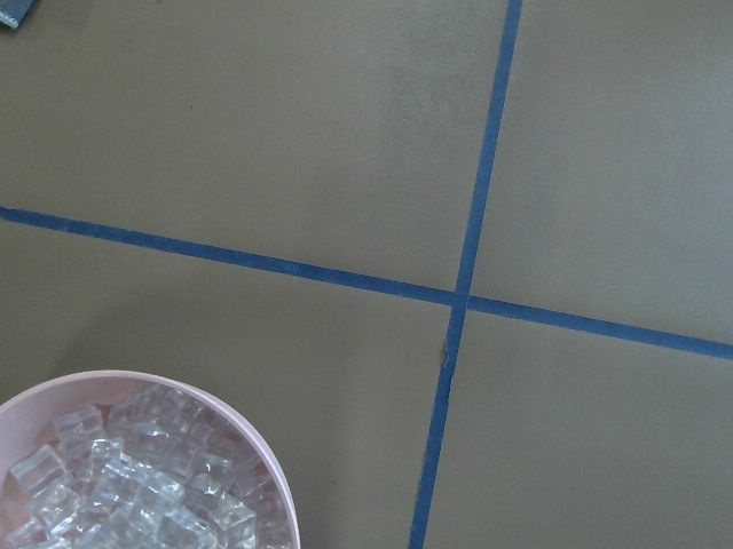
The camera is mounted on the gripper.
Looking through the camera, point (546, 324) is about thirty-seven centimetres away.
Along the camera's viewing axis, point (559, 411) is thirty-seven centimetres out.
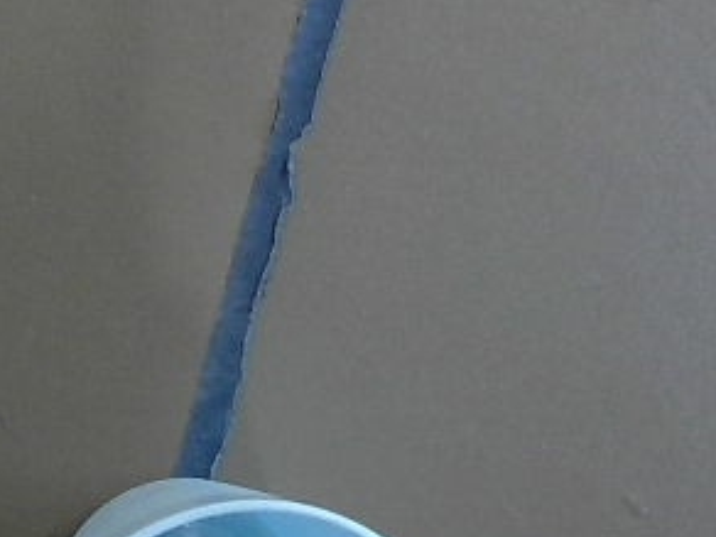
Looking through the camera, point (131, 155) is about twenty-five centimetres away.
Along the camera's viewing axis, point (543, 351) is twenty-eight centimetres out.
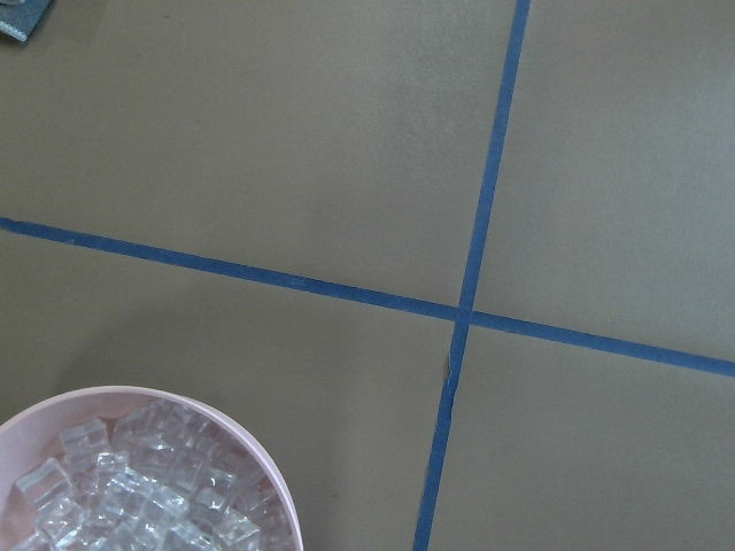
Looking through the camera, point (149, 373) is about thirty-eight centimetres away.
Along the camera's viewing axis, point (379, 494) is thirty-seven centimetres out.
